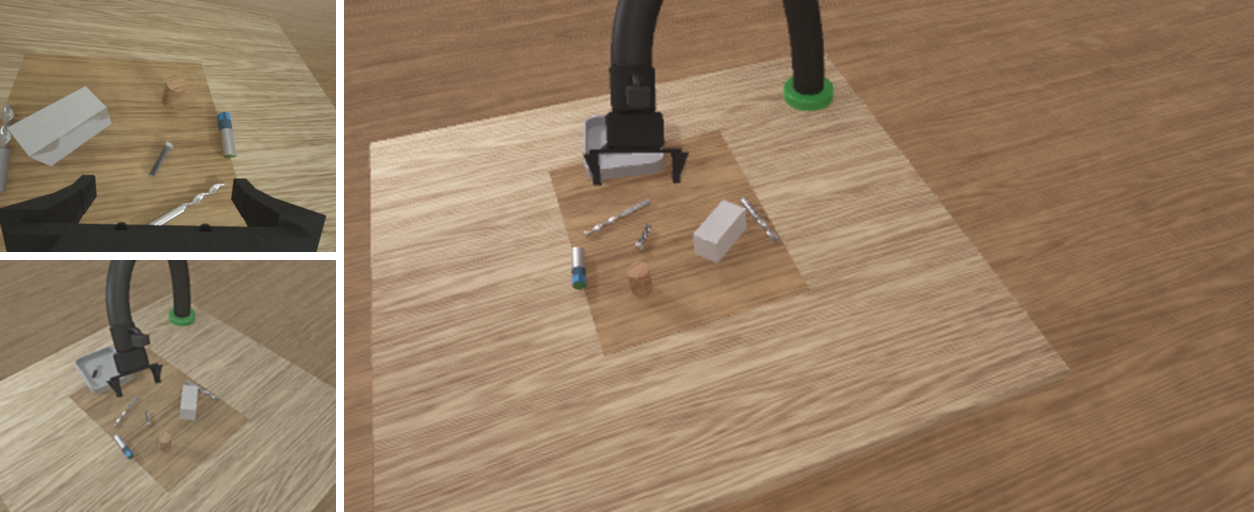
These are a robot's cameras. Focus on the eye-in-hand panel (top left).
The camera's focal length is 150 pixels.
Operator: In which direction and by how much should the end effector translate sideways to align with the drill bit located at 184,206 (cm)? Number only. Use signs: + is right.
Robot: 2.1
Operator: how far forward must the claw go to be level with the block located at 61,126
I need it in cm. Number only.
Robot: 4.7
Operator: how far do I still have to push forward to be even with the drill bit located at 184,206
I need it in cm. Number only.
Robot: 4.7
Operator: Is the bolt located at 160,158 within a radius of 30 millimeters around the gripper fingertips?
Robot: No.
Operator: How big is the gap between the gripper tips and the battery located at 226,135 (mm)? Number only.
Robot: 131
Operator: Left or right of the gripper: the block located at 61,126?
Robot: left
